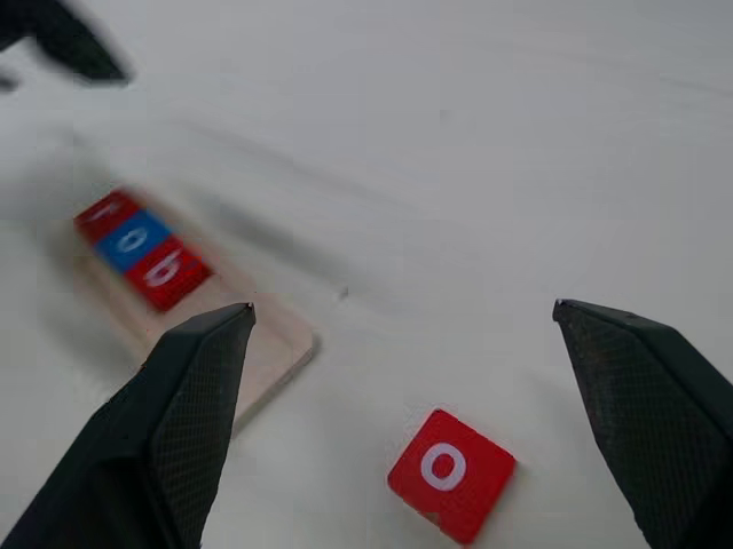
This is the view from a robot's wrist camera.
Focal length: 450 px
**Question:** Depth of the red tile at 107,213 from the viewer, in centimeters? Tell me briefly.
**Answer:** From the viewpoint of this photo, the red tile at 107,213 is 24.3 centimeters away.

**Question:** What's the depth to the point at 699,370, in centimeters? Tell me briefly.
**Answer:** The point at 699,370 appears at a camera distance of 6.7 centimeters.

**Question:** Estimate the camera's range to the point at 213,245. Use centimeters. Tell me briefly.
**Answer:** The point at 213,245 is at a depth of 24.8 centimeters.

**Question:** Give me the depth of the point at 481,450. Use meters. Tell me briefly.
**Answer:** In camera coordinates, the point at 481,450 has a depth of 0.155 meters.

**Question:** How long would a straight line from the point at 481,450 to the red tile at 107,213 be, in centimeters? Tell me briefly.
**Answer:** The distance of the point at 481,450 from the red tile at 107,213 is about 22.1 centimeters.

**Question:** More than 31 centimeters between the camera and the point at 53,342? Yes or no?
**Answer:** No

